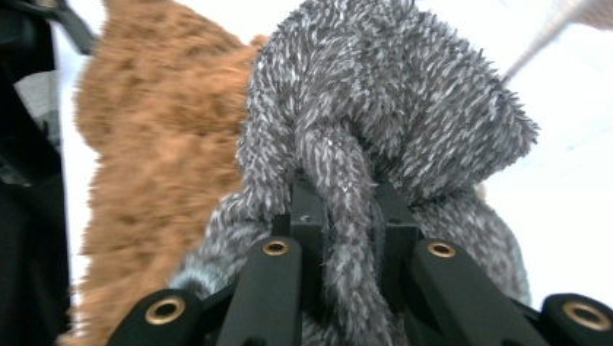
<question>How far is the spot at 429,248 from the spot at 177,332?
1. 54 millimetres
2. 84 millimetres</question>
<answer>1. 54 millimetres</answer>
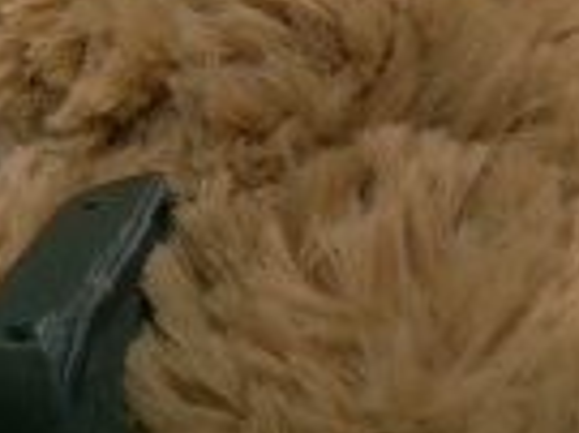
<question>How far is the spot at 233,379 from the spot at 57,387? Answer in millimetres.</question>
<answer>19 millimetres.</answer>
